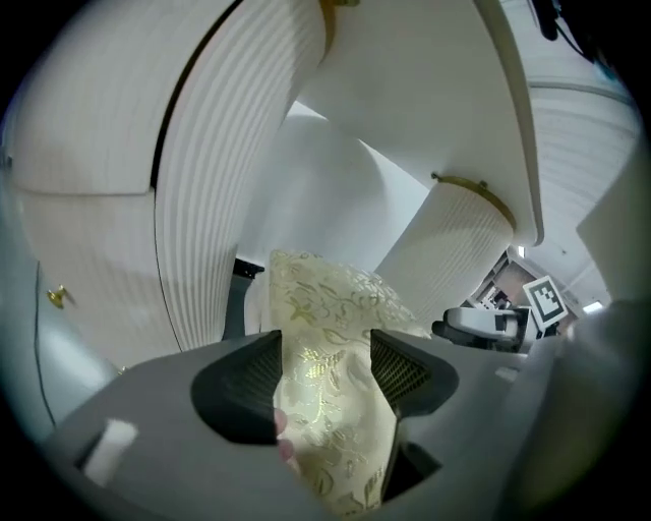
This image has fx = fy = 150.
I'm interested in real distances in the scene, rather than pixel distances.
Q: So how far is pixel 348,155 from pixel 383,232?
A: 0.392 metres.
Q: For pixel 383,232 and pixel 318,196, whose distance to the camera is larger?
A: Pixel 383,232.
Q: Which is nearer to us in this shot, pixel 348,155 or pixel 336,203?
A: Pixel 348,155.
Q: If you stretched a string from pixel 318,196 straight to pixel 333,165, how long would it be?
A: 0.134 metres.
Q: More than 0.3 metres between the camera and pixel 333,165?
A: Yep.
